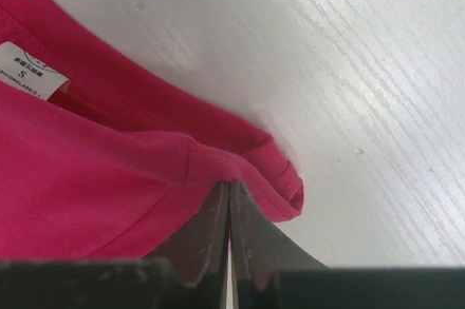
- Quick one: in the image, is the red cloth located at (91, 173) right of the small white label or left of it?
- right
- From what you can see on screen, is the red cloth located at (91, 173) up or down from the small white label?
- down
